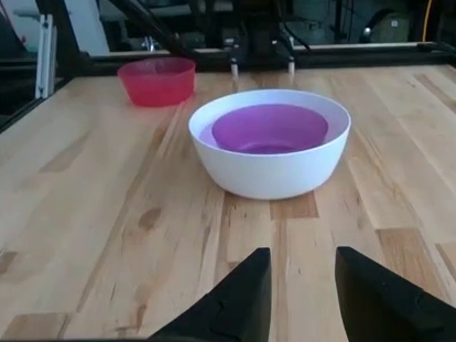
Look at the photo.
the white bowl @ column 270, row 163 lateral position vs fingertips - Left by 1.5 cm
the white bowl approach depth from the gripper tips - 20.4 cm
